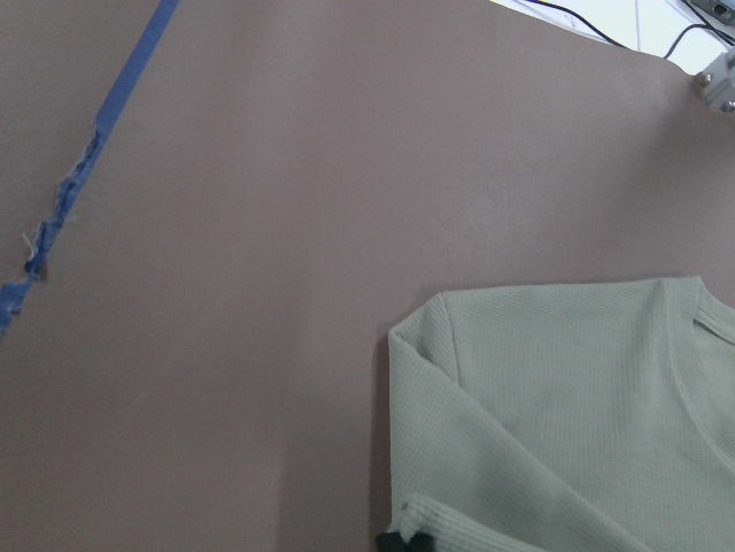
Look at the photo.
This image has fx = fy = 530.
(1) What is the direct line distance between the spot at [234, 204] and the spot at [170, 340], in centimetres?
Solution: about 7.7 cm
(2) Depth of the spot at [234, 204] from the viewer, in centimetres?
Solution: about 27.2 cm
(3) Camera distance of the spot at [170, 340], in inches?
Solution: about 9.4 in
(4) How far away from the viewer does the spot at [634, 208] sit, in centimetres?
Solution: about 33.9 cm
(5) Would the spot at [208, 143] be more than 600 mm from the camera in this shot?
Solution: no
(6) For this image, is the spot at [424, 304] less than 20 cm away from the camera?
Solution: no
